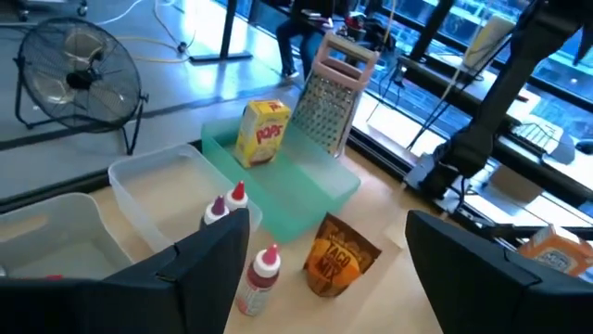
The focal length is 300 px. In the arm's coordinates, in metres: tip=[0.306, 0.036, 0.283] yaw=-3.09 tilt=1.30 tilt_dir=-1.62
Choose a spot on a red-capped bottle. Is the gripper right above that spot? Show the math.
Red-capped bottle: at (261, 279)
Spot straight below the gripper: below the picture
Gap right in the picture: about 0.025 m
Gap up in the picture: about 0.113 m
Picture right, in the arm's axes = (cos(yaw), sin(yaw)) = (cos(-3.09), sin(-3.09)) = (-0.999, -0.052)
Picture up, in the arm's axes = (-sin(yaw), cos(yaw)) = (0.052, -0.999)
Move = gap right * picture right + gap up * picture up = 0.025 * (-0.999, -0.052) + 0.113 * (0.052, -0.999) = (-0.019, -0.114) m
Goal = tip + move = (0.306, 0.036) + (-0.019, -0.114) = (0.287, -0.078) m
Distance to move = sqrt((-0.019)^2 + (-0.114)^2) = 0.116 m
Lined up (within 0.02 m)? 0.116 >= 0.02, so no
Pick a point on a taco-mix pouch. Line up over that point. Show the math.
Taco-mix pouch: at (338, 264)
Spot straight below the gripper: below the picture
Gap right in the picture: about 0.125 m
Gap up in the picture: about 0.162 m
Picture right, in the arm's axes = (cos(yaw), sin(yaw)) = (cos(-3.09), sin(-3.09)) = (-0.999, -0.052)
Picture up, in the arm's axes = (-sin(yaw), cos(yaw)) = (0.052, -0.999)
Move = gap right * picture right + gap up * picture up = 0.125 * (-0.999, -0.052) + 0.162 * (0.052, -0.999) = (-0.116, -0.168) m
Goal = tip + move = (0.306, 0.036) + (-0.116, -0.168) = (0.190, -0.132) m
Distance to move = sqrt((-0.116)^2 + (-0.168)^2) = 0.204 m
Lined up to begin with (within 0.02 m)? 0.204 >= 0.02, so no
